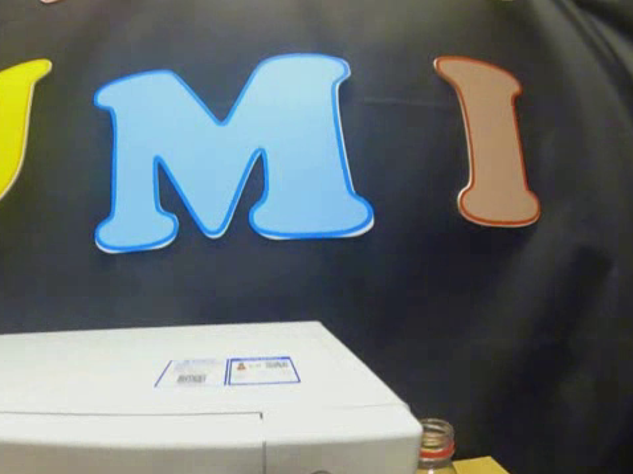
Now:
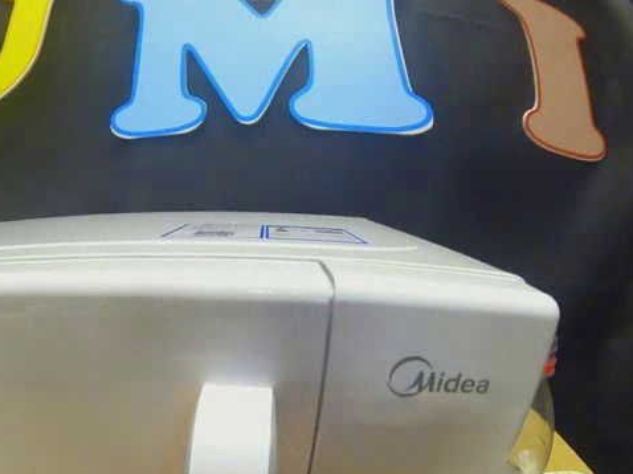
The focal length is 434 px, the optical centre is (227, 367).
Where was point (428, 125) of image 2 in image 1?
[369, 224]
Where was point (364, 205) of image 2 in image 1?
[319, 301]
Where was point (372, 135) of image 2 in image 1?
[321, 239]
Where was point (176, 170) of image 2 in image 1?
[156, 279]
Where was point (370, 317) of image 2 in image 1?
[290, 450]
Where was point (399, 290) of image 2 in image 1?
[311, 430]
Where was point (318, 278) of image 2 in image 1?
[257, 428]
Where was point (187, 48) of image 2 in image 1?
[157, 160]
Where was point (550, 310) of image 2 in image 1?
[415, 430]
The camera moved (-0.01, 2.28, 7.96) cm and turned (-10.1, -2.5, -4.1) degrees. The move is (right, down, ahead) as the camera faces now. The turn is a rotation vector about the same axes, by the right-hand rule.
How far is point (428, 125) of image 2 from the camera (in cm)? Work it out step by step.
In image 1: (369, 224)
Lens distortion: too large to triangulate
Depth ≈ 35.8 cm
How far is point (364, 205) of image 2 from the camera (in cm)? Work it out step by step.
In image 1: (319, 301)
Lens distortion: too large to triangulate
Depth ≈ 41.6 cm
